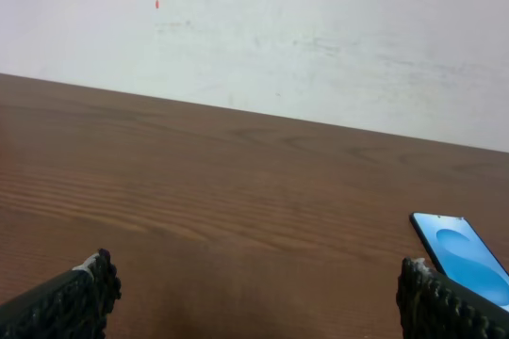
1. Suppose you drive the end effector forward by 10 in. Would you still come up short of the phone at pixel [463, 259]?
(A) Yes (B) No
B
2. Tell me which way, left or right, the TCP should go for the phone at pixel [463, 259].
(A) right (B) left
A
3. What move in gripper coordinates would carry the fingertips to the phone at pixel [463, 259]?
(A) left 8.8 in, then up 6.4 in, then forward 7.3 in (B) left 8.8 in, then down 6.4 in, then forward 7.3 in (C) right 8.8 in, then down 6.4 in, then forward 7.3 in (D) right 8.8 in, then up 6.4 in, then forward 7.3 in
C
